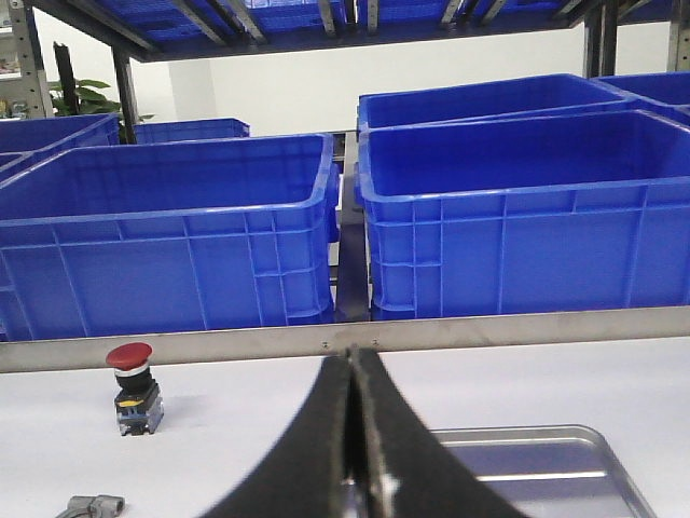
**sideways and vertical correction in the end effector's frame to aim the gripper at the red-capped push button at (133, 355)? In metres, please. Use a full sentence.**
In the gripper's own frame, pointing the fingers straight at the red-capped push button at (133, 355) calls for a shift of 0.189 m to the left and 0.183 m down.

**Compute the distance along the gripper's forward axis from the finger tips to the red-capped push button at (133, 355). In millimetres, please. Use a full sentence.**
In the gripper's forward direction, the gap from the tips to the red-capped push button at (133, 355) measures 307 mm.

